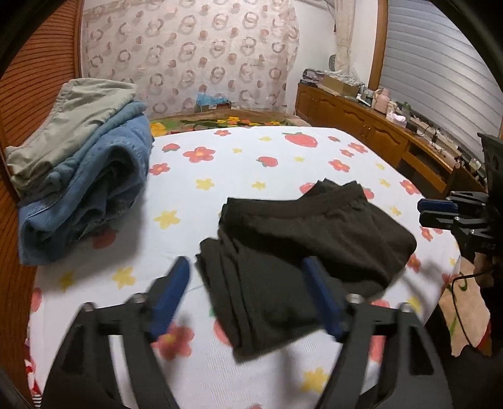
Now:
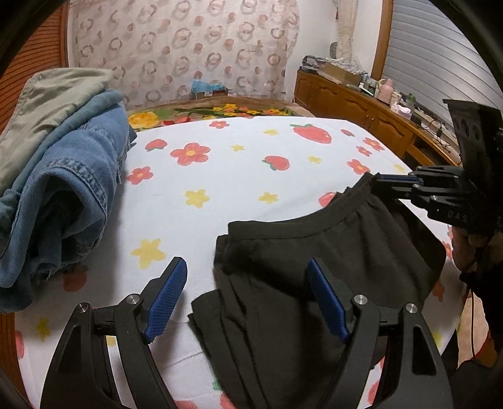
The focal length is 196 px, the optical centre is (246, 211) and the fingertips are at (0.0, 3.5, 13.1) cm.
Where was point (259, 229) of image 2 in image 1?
[251, 206]
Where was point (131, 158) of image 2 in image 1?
[150, 157]
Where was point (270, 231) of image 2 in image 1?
[260, 209]
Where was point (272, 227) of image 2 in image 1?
[261, 206]
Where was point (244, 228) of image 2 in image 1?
[240, 204]
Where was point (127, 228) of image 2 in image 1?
[150, 204]
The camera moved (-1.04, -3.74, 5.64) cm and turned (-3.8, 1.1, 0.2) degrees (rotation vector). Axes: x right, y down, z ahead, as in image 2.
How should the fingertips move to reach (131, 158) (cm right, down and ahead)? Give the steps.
Match in image 1: (150, 157)
Lens distortion: noticeable, but triangulation still works here
Without the rotation = (150, 157) rotated by (3.8, -1.1, -0.2) degrees = (143, 142)
Disparity in y = 142 - 158 = -16 px
Pixels from centre = 142 - 211 = -69 px
Depth = (focal length * move down - pixels from centre * move ahead) / disparity = (196 * (-3.74) - (-69) * 5.64) / (-16) = (-733.04 - (-389.16)) / (-16) = -343.88 / (-16) = 21.5 cm
Right of the camera: about -15.0 cm
Down from the camera: about -6.9 cm
From the fingertips = (right, down, depth) - fingertips = (-15.0, -6.9, 21.5) - (0.0, 3.5, 13.1) = (-15.0, -10.4, 8.4) cm
Would closing now pinch that exact spot? no
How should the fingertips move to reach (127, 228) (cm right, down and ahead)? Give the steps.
Match in image 1: (150, 204)
Lens distortion: too large to triangulate
Estimated depth: about 14.9 cm
Right of the camera: about -10.5 cm
Down from the camera: about 1.5 cm
From the fingertips = (right, down, depth) - fingertips = (-10.5, 1.5, 14.9) - (0.0, 3.5, 13.1) = (-10.5, -2.0, 1.8) cm
Would closing now pinch that exact spot? no
